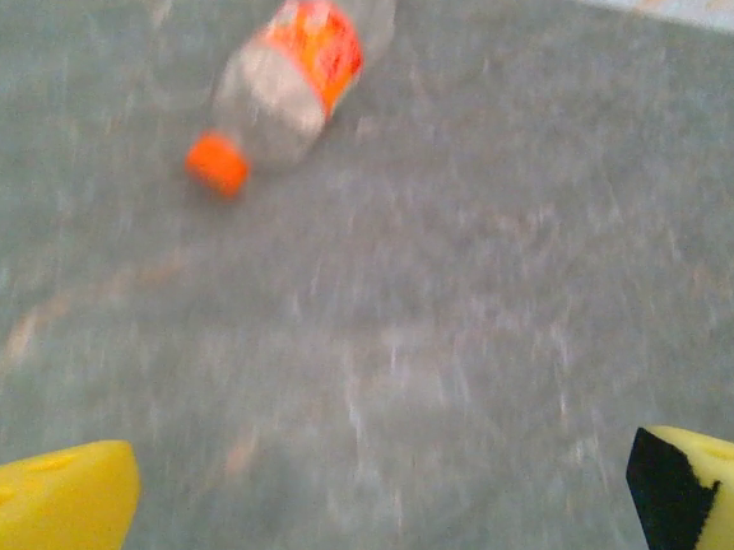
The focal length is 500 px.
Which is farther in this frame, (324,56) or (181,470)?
(324,56)

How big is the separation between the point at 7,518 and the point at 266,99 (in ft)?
0.738

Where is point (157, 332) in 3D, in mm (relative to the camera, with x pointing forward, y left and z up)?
(248, 103, -29)

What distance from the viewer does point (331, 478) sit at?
0.255 metres

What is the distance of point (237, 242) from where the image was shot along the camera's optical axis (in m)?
0.274

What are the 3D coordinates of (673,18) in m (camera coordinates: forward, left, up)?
(0.480, -0.302, 0.253)

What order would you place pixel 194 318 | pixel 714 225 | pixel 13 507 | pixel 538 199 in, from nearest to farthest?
pixel 13 507
pixel 194 318
pixel 538 199
pixel 714 225

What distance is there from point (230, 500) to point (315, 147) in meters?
0.201

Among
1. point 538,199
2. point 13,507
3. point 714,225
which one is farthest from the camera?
point 714,225

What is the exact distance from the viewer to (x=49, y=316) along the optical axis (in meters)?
0.235

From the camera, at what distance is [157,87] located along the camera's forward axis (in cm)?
28.5

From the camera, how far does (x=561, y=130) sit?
0.383m

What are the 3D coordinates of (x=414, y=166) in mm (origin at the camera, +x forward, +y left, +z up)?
(327, -31, 71)

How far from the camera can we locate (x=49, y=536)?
0.243 ft

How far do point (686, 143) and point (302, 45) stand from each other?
0.358 meters

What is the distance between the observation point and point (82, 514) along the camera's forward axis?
8.1cm

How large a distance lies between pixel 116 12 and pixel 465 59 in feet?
0.773

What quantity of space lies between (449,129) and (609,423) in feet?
0.728

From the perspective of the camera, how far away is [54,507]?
0.246 feet

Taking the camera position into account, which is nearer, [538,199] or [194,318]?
[194,318]

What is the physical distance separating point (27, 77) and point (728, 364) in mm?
492

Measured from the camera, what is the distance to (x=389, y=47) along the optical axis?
35.1cm

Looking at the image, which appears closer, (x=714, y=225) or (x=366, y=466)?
(x=366, y=466)
